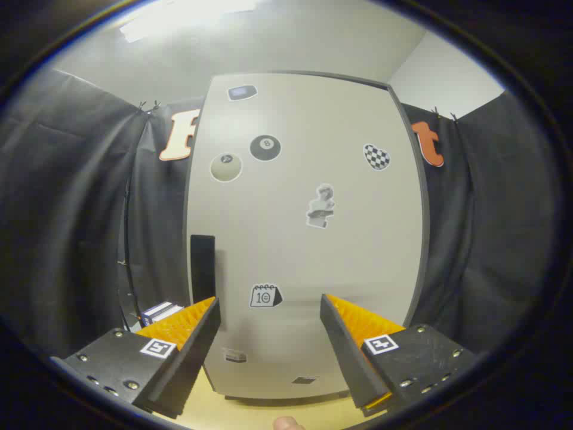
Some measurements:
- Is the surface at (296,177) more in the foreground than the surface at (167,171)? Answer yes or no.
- Yes
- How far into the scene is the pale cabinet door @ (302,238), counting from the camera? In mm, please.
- 233 mm
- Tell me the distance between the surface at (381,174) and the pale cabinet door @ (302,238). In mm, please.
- 148 mm
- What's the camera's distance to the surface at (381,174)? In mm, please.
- 242 mm
